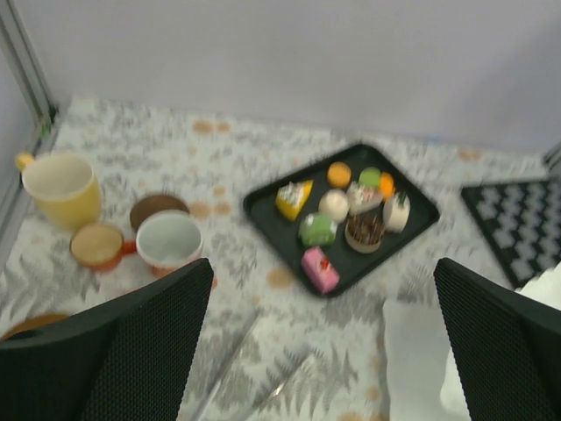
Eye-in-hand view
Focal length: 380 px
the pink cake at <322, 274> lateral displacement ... 1.1 cm to the left.
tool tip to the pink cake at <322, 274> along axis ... 22.7 cm.
